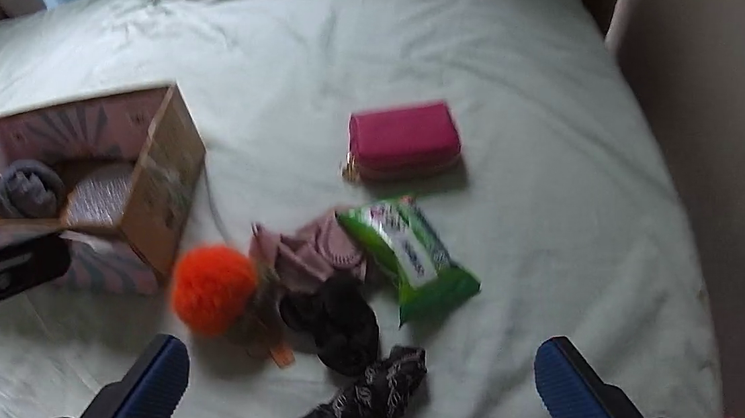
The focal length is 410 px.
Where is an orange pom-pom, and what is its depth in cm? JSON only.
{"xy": [213, 288], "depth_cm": 27.5}
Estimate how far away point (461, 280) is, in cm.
30.3
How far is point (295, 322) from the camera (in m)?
0.30
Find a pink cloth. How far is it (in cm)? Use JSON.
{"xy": [310, 254], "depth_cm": 32.1}
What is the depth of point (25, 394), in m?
0.28
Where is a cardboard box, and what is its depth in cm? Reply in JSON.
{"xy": [113, 130], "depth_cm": 39.0}
